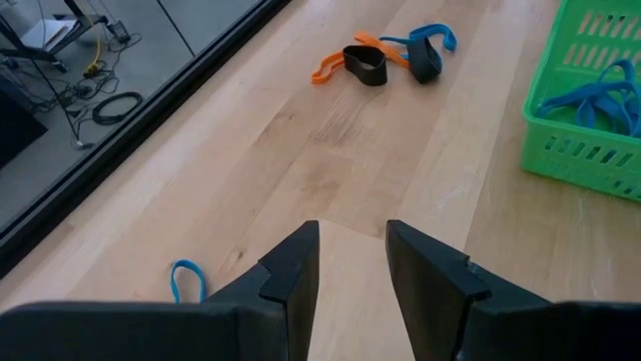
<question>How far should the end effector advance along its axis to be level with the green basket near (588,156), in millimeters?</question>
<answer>85 millimeters along the approach axis.</answer>
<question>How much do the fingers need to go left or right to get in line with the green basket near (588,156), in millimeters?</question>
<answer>Approximately 144 millimeters right.</answer>
